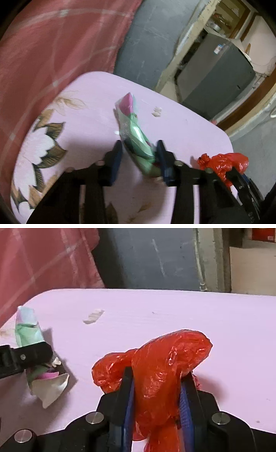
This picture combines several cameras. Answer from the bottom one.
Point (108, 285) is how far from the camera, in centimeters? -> 68.5 centimeters.
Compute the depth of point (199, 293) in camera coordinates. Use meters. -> 0.242 meters.
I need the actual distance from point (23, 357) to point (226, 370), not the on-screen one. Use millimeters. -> 167 millimeters.
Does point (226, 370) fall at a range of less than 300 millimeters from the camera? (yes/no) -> Yes.
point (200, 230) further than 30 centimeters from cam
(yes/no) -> Yes.
